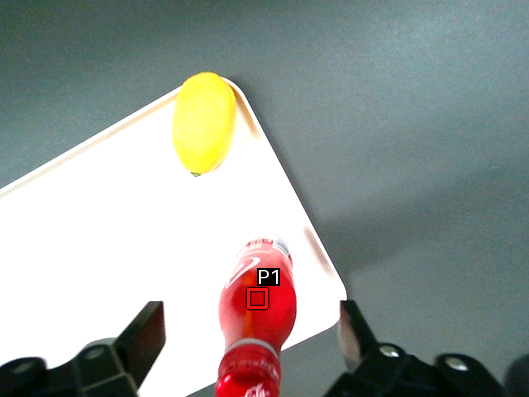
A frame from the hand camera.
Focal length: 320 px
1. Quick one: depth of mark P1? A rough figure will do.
17 cm
